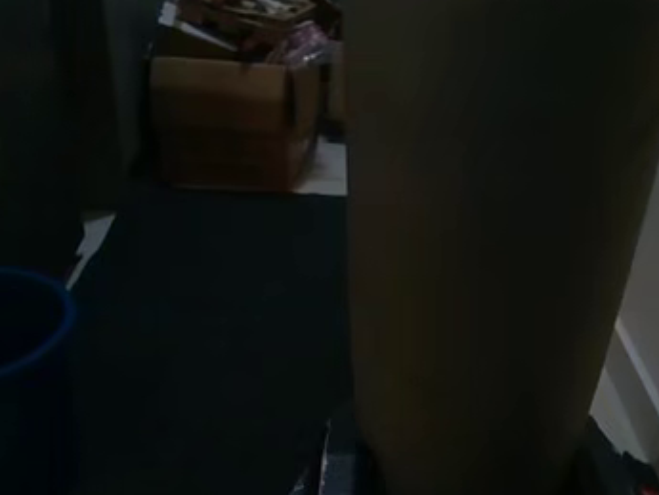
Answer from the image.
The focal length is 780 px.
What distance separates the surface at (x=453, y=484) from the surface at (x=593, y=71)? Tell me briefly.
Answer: I'd say 40 millimetres.
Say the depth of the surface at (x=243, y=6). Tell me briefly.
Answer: 1668 millimetres.
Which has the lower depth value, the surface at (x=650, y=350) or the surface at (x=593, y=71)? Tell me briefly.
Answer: That's the surface at (x=593, y=71).
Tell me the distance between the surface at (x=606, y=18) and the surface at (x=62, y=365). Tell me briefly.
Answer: Best guess: 837 millimetres.
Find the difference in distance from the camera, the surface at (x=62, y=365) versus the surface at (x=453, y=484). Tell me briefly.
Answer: Roughly 759 millimetres.
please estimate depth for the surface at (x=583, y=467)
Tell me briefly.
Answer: Maybe 76 millimetres.
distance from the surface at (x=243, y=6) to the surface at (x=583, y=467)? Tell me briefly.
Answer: The distance is about 1690 millimetres.
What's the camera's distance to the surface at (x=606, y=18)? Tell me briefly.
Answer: Close to 64 millimetres.
